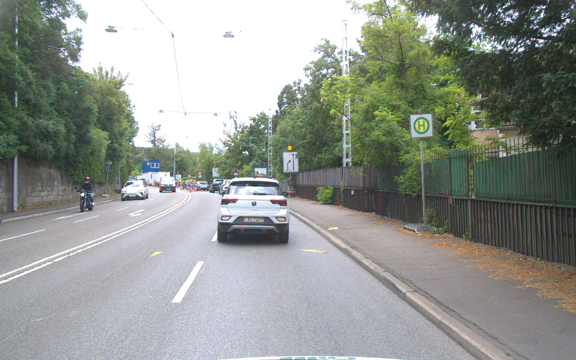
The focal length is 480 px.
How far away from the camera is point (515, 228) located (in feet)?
29.4

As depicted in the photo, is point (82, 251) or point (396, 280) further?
point (82, 251)

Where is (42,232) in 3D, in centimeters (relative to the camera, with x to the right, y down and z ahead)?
(-772, 163, 1493)

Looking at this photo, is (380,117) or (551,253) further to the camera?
(380,117)

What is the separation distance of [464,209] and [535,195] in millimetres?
2737

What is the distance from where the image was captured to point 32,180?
25535 millimetres

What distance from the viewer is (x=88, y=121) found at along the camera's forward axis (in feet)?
97.6

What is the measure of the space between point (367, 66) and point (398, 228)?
716 centimetres

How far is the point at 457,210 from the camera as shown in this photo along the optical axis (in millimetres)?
11460

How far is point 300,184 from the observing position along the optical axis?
37566 millimetres

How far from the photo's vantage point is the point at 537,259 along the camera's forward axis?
8.05 meters

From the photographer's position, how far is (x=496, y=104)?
7382 mm

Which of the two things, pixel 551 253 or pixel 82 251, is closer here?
pixel 551 253

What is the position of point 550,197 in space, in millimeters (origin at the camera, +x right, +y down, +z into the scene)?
(4215, 312, 7914)

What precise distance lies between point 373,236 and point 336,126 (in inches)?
806

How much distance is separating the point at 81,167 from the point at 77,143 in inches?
100

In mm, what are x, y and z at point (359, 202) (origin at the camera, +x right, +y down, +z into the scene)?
(2923, 1077, 21194)

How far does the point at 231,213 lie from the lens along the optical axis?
11.0m

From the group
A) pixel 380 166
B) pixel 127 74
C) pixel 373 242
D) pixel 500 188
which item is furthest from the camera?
pixel 127 74

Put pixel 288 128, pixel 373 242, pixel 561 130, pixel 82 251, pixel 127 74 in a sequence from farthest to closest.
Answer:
pixel 127 74, pixel 288 128, pixel 373 242, pixel 82 251, pixel 561 130

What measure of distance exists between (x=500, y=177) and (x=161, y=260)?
6770 millimetres

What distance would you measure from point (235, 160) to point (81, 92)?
4726 cm

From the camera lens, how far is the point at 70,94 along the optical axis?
27932 mm
